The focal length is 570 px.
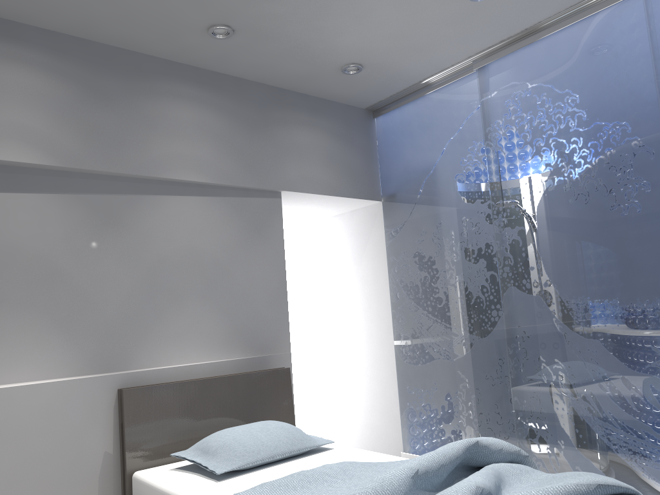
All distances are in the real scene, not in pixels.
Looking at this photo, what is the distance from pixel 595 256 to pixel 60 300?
2.88 m

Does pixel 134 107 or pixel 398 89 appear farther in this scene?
pixel 398 89

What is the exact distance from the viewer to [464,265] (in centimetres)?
388

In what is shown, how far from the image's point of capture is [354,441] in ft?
15.6

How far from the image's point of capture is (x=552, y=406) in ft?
10.9

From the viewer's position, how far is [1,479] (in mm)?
2549

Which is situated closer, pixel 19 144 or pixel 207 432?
pixel 19 144

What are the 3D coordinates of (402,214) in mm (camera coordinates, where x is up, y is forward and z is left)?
(252, 4345, -551)

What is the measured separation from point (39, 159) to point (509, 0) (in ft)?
8.65

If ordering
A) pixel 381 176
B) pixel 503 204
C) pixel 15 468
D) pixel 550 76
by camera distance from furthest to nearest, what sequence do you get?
1. pixel 381 176
2. pixel 503 204
3. pixel 550 76
4. pixel 15 468

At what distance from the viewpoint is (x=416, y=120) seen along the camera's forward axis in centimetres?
425

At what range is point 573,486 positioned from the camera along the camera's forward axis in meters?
1.82

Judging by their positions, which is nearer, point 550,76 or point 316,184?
point 550,76

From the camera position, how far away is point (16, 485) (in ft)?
8.49

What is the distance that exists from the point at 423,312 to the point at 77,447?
2406 millimetres

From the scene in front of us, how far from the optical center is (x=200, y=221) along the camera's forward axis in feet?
11.6

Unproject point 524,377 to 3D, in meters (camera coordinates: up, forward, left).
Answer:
(-0.79, 3.47, -1.18)

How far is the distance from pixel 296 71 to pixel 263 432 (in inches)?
90.6

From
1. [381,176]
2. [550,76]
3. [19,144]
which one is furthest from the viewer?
[381,176]

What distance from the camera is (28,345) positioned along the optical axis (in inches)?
113

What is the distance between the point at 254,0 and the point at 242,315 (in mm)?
1847

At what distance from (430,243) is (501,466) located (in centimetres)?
215

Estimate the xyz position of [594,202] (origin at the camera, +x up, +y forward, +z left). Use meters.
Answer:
(0.25, 3.15, -1.46)
